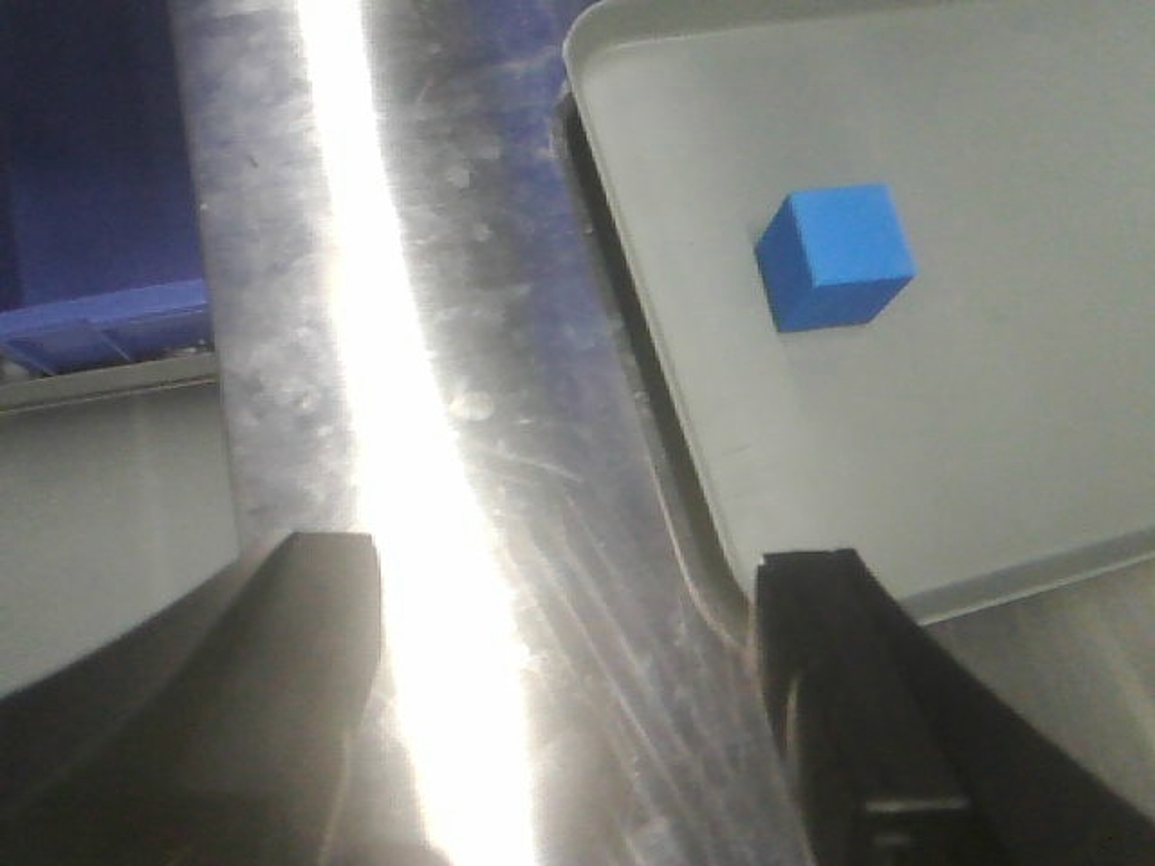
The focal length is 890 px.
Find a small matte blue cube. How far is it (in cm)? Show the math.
Pixel: (836, 262)
Edge pixels: (764, 276), (902, 236)
Size in the image = √((902 - 764)² + (276 - 236)²) = 144 px
Physical size ≈ 4.7 cm
Distance = focal length · physical size / size in the image = 890 · 4.7 / 144 = 29.0 cm
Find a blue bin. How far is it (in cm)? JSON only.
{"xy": [101, 271], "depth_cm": 88.5}
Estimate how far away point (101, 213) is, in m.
0.907
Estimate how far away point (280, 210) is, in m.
0.313
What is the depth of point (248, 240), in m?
0.307
